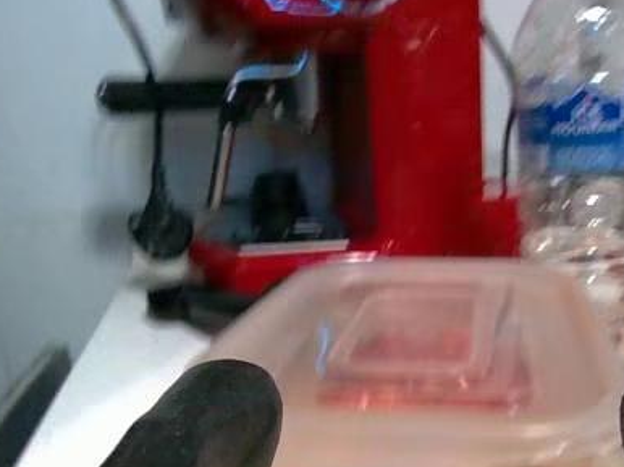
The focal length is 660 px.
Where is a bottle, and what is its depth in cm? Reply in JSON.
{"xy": [579, 37], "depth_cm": 31.2}
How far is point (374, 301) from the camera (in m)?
0.30
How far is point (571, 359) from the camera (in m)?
0.22
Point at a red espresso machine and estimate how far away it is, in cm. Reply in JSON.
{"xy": [353, 33], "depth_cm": 43.2}
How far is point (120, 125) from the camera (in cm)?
58.6
